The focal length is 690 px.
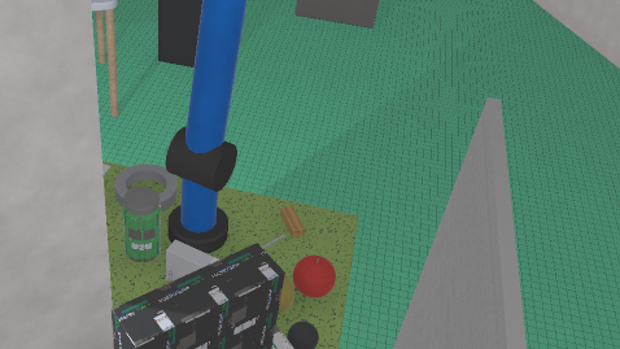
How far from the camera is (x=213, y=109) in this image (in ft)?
3.300

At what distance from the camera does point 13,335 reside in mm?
811

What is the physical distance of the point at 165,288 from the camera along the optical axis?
2.401 ft

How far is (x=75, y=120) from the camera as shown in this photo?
2.269 feet

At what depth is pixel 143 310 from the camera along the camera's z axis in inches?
27.74

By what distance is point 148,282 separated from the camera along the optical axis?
3.576 feet

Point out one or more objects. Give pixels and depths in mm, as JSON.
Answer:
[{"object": "jar", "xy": [142, 223], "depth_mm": 1056}, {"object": "ball", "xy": [302, 336], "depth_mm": 1005}]

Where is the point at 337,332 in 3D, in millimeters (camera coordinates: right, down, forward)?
(42, 246, 1074)

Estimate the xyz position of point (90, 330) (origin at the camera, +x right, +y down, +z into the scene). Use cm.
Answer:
(-30.1, 21.4, 90.8)

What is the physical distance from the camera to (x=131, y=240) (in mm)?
1083

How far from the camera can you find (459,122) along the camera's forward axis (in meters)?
2.760
